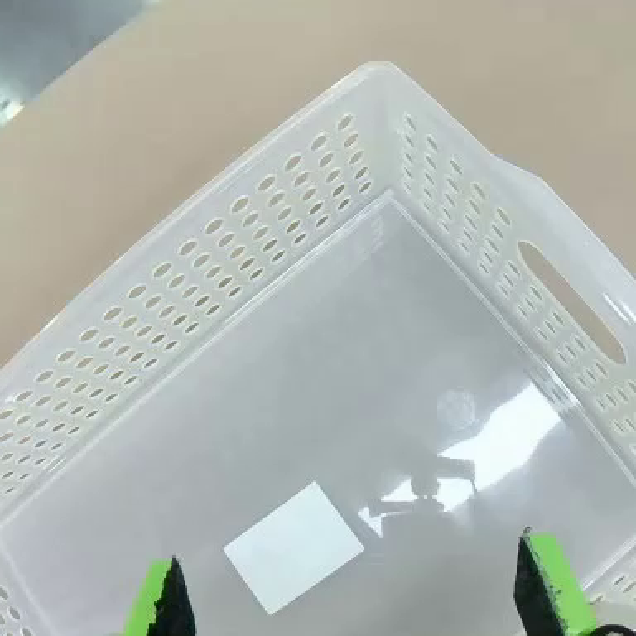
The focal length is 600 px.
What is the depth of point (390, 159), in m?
0.226
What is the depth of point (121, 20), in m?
1.314
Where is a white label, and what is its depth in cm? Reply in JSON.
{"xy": [290, 545], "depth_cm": 24.2}
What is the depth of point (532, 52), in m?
0.252
